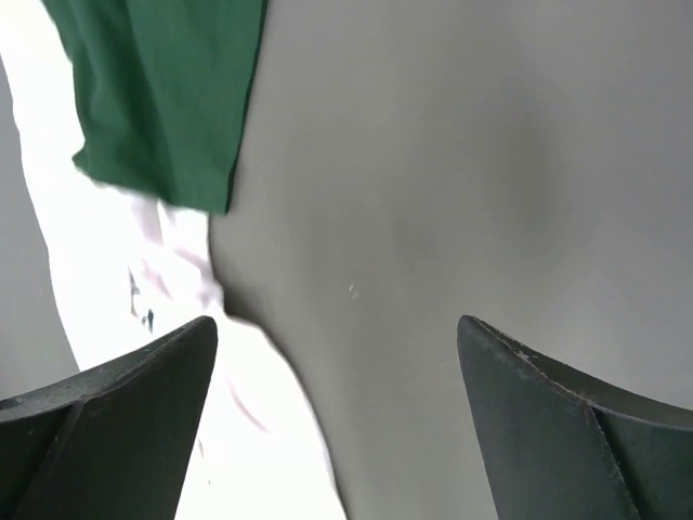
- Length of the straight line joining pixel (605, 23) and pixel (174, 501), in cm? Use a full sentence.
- A straight line from pixel (605, 23) to pixel (174, 501) would be 23.5 centimeters long.
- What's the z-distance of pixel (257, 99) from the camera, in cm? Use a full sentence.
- Along the camera's viewing axis, pixel (257, 99) is 26.5 centimeters out.
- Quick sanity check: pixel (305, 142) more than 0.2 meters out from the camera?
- Yes.
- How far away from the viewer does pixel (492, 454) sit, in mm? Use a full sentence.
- The z-distance from the camera to pixel (492, 454) is 115 millimeters.
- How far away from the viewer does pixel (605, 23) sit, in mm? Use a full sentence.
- Looking through the camera, pixel (605, 23) is about 177 millimeters away.
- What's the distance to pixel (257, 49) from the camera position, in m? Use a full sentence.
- The distance between the lens and pixel (257, 49) is 0.257 meters.
